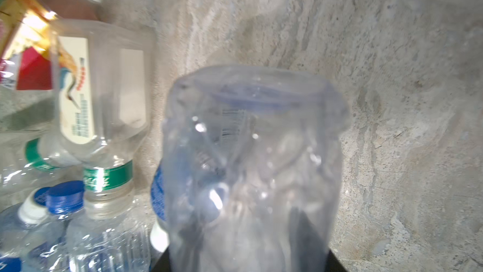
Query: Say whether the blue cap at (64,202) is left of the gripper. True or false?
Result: True.
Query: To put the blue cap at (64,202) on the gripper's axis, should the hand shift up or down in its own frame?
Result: Down.
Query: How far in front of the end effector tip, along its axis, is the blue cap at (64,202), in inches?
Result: 2.6 inches.
